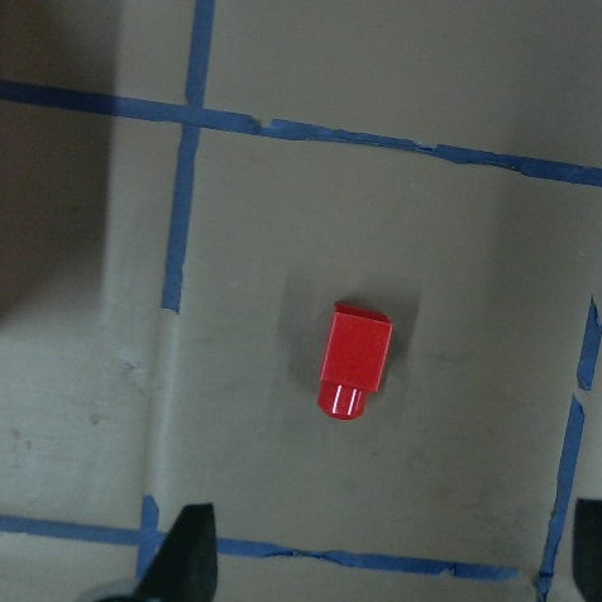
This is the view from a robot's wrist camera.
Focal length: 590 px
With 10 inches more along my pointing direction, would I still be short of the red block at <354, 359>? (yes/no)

No

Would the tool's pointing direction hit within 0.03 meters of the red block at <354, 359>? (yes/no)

Yes

